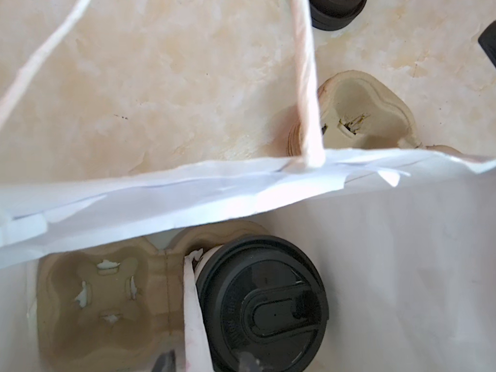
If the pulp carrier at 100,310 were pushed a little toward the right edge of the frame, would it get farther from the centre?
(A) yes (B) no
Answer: (B) no
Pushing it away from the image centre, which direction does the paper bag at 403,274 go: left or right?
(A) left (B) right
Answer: (B) right
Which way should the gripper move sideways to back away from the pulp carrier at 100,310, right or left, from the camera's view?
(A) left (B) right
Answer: (B) right
